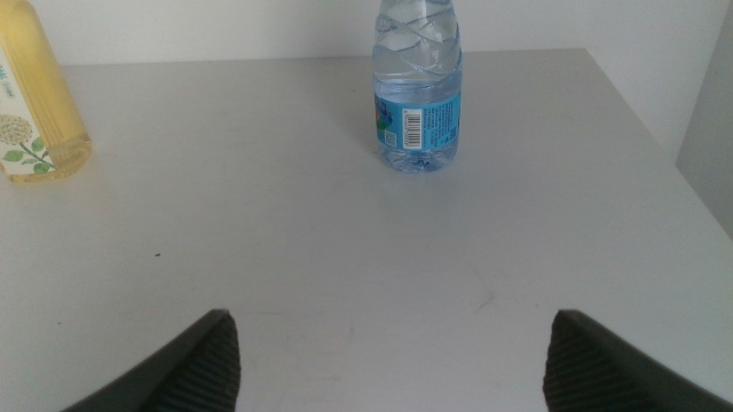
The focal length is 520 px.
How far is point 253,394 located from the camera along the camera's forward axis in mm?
257

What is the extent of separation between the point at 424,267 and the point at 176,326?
151 mm

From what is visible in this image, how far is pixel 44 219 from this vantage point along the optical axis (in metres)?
0.390

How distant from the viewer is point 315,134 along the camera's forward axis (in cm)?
47.5

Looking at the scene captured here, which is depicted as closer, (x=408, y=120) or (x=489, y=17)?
(x=408, y=120)

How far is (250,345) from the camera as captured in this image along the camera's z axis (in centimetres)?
28.2

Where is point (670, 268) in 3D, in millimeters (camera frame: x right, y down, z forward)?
(187, 36, 313)

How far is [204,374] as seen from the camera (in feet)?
0.319

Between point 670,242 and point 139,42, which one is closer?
point 670,242

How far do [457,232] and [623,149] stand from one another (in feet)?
0.593

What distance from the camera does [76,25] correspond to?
0.607 m

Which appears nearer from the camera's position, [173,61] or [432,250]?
[432,250]

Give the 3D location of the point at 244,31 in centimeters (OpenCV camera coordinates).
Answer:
(-13.3, -20.7, 60.5)

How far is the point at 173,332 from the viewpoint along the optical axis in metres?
0.293

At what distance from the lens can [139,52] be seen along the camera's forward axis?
626 mm

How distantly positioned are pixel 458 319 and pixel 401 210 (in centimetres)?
10.9

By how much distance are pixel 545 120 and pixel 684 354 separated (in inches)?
10.32

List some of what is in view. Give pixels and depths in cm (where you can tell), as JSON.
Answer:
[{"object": "tea bottle", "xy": [33, 103], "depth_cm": 39.8}, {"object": "water bottle", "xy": [417, 93]}]
